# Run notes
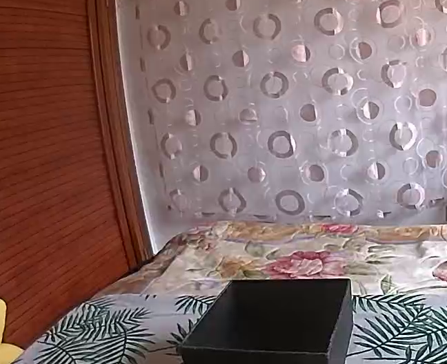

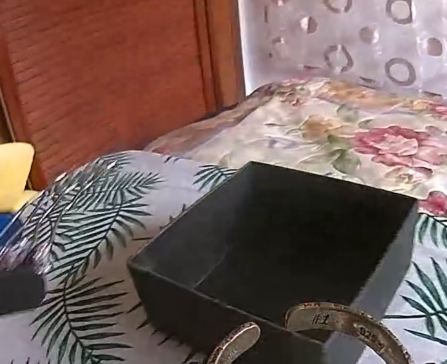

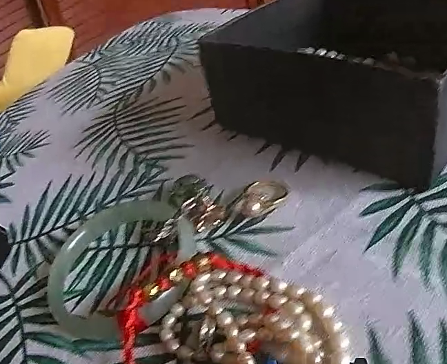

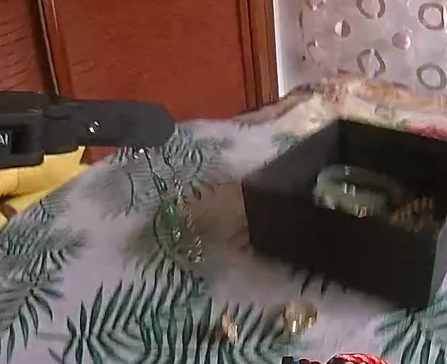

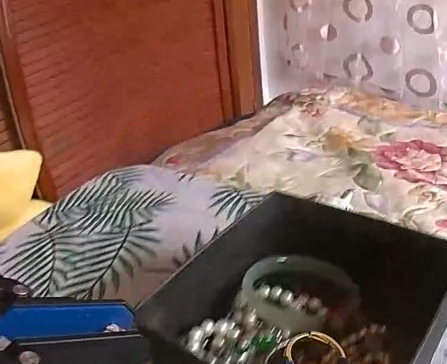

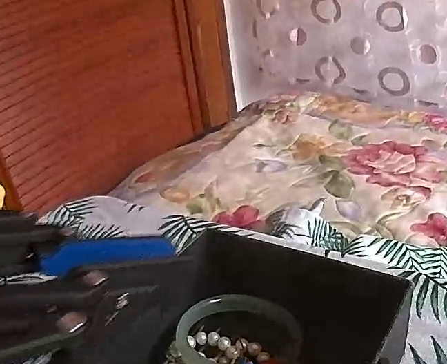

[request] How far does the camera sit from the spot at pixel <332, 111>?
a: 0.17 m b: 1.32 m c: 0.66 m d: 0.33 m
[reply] b
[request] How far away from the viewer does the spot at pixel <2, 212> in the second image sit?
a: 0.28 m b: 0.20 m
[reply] b
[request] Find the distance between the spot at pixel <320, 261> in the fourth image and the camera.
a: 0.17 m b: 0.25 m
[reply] b
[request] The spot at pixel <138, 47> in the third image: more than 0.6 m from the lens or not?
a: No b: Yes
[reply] a
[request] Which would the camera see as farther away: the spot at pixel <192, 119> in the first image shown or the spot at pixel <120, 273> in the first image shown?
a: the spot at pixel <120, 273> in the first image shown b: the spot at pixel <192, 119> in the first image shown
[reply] b
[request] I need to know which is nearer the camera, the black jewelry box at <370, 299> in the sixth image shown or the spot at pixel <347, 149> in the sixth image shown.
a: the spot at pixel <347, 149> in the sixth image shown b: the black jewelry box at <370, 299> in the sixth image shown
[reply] b
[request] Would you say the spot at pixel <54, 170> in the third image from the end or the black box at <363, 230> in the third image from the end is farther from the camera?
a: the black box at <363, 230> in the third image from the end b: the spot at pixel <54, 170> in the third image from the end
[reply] b
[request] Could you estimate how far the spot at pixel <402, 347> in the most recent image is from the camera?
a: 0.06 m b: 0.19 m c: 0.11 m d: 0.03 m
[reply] b
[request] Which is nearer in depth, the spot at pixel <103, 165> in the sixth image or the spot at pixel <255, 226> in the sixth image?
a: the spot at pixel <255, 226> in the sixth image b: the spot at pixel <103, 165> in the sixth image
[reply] a
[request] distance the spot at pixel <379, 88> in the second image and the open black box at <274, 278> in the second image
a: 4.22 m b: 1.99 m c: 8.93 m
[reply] b
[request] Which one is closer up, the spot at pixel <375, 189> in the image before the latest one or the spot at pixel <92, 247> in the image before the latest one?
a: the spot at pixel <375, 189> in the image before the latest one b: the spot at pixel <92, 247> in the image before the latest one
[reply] b
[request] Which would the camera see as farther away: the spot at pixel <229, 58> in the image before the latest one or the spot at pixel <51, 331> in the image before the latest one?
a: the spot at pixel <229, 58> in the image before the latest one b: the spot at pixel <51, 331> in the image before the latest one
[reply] a
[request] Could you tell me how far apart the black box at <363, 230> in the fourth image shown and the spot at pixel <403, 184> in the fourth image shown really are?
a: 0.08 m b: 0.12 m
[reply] b
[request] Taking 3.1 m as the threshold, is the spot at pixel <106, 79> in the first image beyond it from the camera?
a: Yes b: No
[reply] b
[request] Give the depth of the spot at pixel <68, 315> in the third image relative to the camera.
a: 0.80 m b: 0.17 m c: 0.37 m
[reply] b
